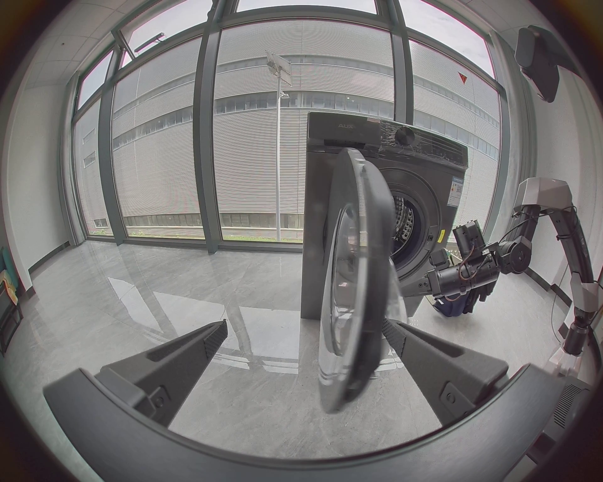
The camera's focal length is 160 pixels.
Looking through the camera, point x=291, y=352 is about 0.595 m away.
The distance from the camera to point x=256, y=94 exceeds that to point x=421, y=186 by 0.476 m.
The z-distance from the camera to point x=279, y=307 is 0.826 m.
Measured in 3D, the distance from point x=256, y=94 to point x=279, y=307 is 1.464 m.
